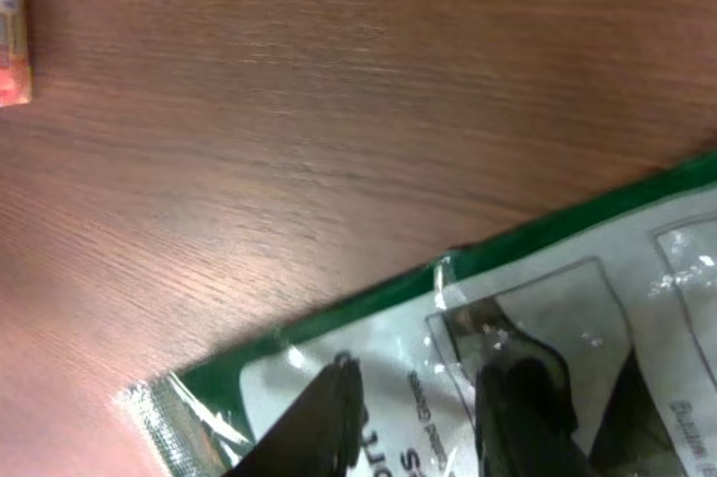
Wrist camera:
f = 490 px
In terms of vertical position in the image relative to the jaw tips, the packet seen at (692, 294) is further up.
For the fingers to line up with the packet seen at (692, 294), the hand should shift 4.7 cm to the right.
